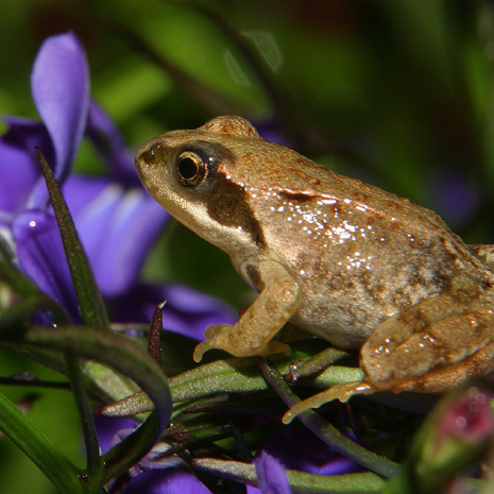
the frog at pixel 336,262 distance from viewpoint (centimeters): 6
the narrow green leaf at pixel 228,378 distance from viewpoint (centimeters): 5
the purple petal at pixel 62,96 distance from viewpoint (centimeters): 6
